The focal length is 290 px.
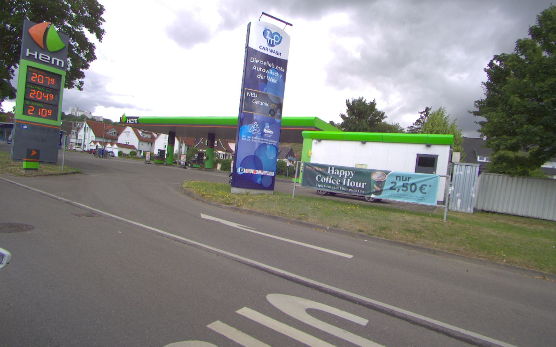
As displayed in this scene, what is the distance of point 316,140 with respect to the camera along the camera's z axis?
898 inches

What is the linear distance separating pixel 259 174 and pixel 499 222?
9.18 metres

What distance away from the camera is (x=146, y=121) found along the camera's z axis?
34233 mm

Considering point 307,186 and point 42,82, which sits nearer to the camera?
point 307,186

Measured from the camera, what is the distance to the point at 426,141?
18.5 meters

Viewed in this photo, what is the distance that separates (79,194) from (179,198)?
3.36 m

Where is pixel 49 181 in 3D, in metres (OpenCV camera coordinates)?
(-9.92, 0.02, 12.37)

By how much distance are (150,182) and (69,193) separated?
567cm

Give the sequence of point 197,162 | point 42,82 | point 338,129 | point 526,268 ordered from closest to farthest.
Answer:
point 526,268, point 42,82, point 338,129, point 197,162

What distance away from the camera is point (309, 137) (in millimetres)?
22927

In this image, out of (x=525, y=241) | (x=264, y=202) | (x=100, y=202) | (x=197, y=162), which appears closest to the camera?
(x=525, y=241)

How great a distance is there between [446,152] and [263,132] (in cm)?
1237

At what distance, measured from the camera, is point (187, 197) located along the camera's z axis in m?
12.0

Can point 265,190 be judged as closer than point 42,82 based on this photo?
Yes

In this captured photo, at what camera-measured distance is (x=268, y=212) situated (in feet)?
32.3

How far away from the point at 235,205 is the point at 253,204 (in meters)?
0.68

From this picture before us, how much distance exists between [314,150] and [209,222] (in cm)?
1600

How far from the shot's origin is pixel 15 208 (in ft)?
22.6

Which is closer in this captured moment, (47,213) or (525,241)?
(47,213)

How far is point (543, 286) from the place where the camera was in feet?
17.9

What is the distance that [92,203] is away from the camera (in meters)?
8.94

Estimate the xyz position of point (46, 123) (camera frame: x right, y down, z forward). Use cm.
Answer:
(-1338, -318, 1643)

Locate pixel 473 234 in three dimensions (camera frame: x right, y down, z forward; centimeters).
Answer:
(538, 142, 790)
